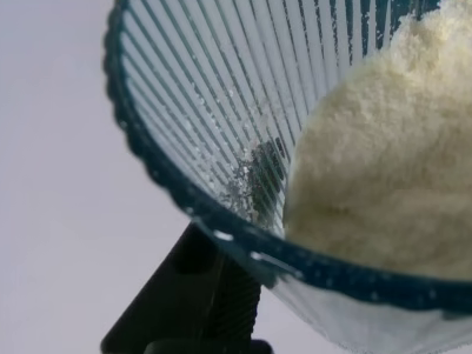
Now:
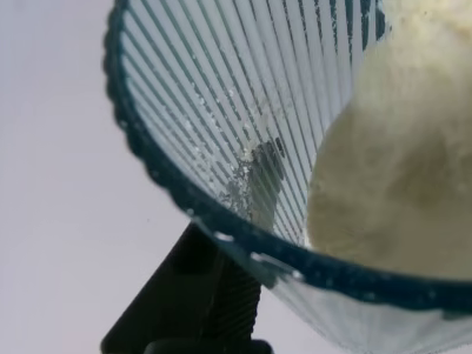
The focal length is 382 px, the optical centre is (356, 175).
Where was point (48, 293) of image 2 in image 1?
out of view
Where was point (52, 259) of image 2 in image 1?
out of view
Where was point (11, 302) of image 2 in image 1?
out of view
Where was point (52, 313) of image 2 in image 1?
out of view
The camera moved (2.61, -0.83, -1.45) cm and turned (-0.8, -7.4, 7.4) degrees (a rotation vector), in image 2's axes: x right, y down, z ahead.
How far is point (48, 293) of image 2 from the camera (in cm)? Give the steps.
In image 1: out of view, so can't triangulate
Depth by eye ≈ 32.1 cm
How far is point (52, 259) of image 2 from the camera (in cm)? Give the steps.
In image 1: out of view, so can't triangulate
Depth by eye ≈ 31.7 cm
